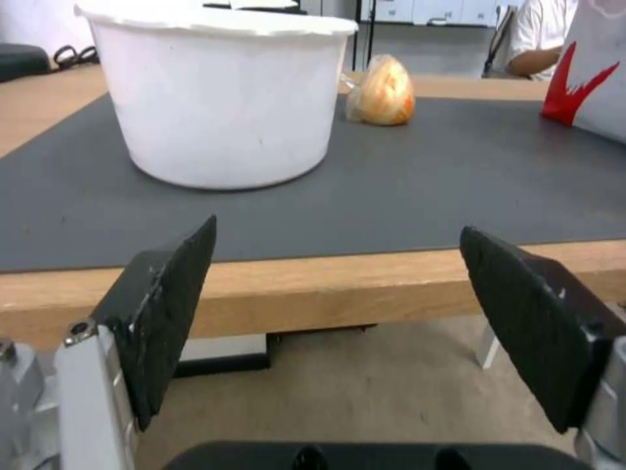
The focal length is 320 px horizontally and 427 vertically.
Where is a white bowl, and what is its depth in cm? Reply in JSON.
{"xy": [225, 93], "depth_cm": 21.9}
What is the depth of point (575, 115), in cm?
46.2
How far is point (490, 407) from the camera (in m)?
1.104
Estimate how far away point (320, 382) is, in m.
1.127
